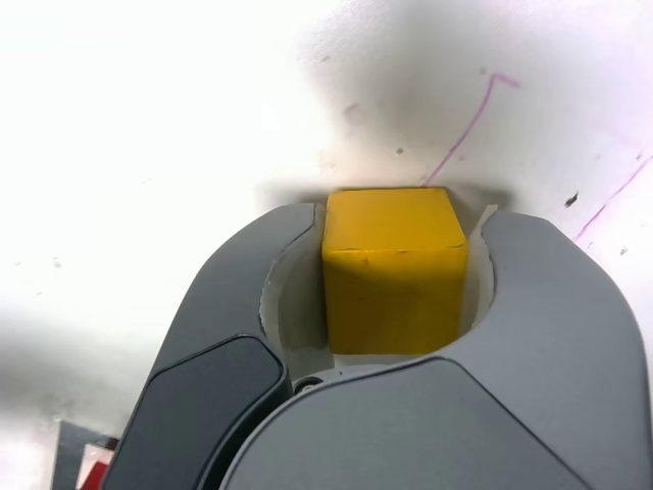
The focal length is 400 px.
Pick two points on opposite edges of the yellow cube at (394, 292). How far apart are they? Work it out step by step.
Real span ≈ 5.6 cm
Edge pixels: (394, 188), (394, 353)
Span in the image = 353 − 188 = 165 px
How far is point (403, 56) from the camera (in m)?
0.125
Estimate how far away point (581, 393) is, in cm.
5.6
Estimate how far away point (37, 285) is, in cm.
19.1
